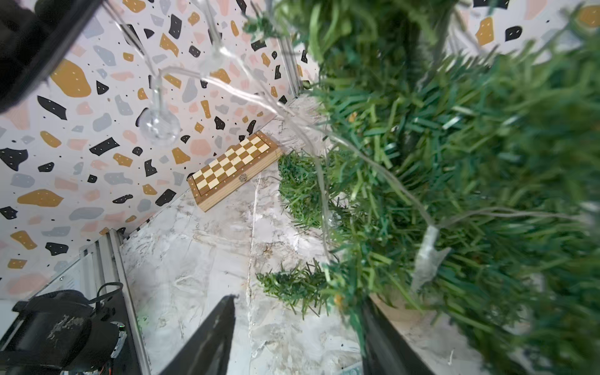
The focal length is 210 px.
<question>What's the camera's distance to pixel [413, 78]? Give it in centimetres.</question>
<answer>9.1 centimetres from the camera.</answer>
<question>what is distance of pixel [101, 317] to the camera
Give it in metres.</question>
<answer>Looks like 0.387 metres.</answer>
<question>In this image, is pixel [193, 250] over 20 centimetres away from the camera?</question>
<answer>yes</answer>
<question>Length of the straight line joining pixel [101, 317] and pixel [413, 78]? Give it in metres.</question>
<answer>Estimated: 0.574 metres.</answer>
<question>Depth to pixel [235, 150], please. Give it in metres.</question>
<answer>Looks like 0.591 metres.</answer>
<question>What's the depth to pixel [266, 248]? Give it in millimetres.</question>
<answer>I'd estimate 405 millimetres.</answer>
